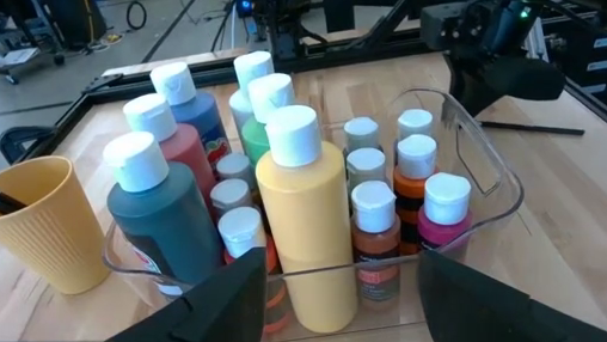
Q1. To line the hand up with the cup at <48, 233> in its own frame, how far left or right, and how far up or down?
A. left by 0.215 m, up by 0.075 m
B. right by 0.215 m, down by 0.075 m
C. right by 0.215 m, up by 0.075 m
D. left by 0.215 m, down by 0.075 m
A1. D.

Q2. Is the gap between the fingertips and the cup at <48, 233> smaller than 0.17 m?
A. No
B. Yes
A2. A.

